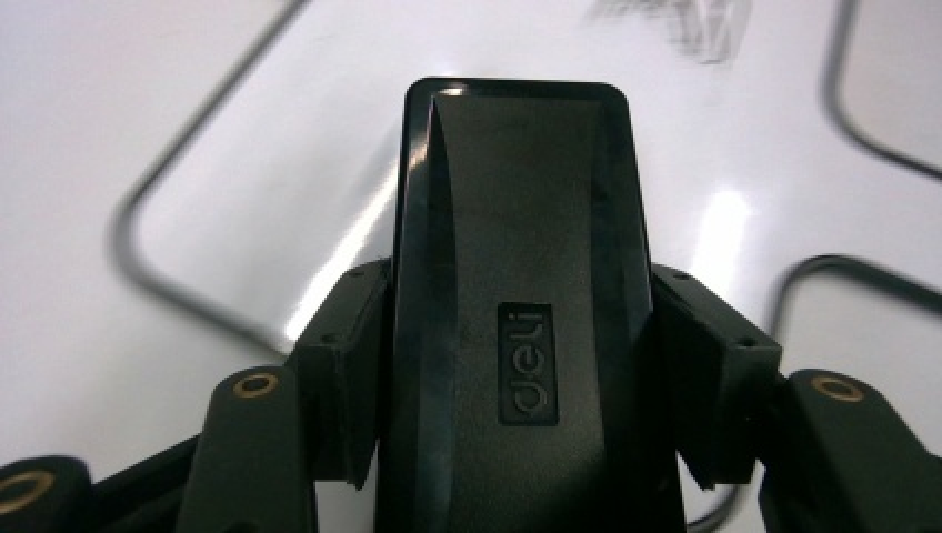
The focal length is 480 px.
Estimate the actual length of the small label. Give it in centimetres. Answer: 1.9
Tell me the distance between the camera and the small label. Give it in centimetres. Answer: 7.9
